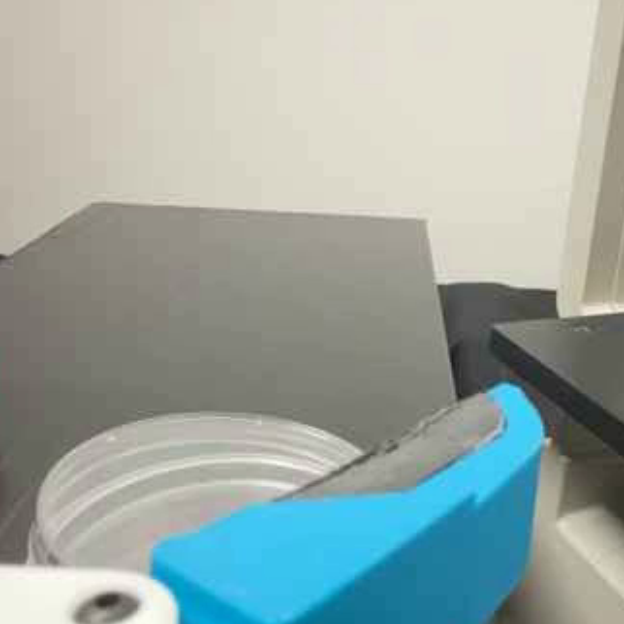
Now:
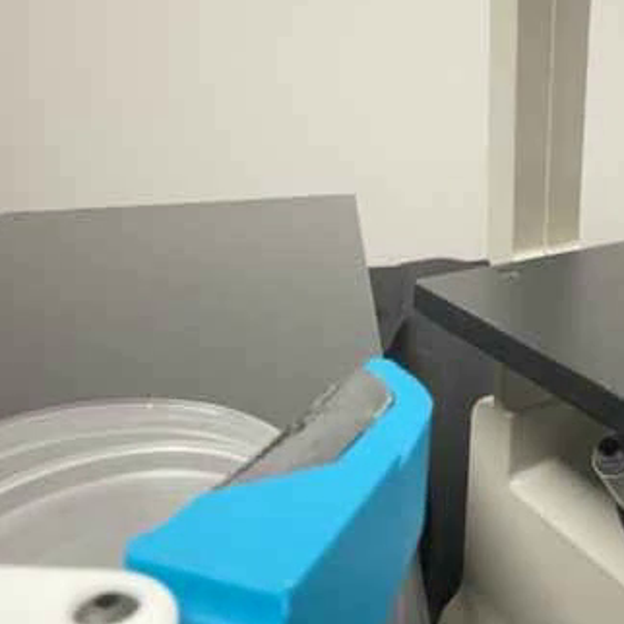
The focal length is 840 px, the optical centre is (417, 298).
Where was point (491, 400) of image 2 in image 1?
[548, 442]
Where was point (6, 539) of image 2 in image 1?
[123, 525]
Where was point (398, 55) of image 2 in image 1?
[475, 82]
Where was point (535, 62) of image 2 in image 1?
out of view
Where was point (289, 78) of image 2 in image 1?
[368, 94]
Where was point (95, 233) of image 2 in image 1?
[185, 233]
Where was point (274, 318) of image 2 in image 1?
[354, 341]
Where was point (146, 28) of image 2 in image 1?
[239, 32]
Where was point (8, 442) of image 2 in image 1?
[138, 440]
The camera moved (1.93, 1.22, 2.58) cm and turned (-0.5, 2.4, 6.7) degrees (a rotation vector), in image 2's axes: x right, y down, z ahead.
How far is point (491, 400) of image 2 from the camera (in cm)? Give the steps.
Same point in image 1: (548, 442)
Lens distortion: small
Corrected for the turn = (548, 442) rotated by (0.5, -2.4, -6.7) degrees = (527, 420)
Disparity in x = 527 − 491 = 36 px
Pixels from centre = 527 − 417 = 110 px
Depth = (focal length × move right − pixels from centre × move ahead) / disparity = (840 × 1.93 − 110 × 2.58) / 36 = (1621.2 − 283.8) / 36 = 1337.4 / 36 = 37.2 cm
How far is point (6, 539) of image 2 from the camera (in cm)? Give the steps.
Same point in image 1: (123, 525)
Lens distortion: small
Corrected for the turn = (123, 525) rotated by (0.5, -2.4, -6.7) degrees = (112, 556)
Disparity in x = 112 − 6 = 106 px
Pixels from centre = 112 − 417 = -305 px
Depth = (focal length × move right − pixels from centre × move ahead) / disparity = (840 × 1.93 − (-305) × 2.58) / 106 = (1621.2 − (-786.9)) / 106 = 2408.1 / 106 = 22.7 cm
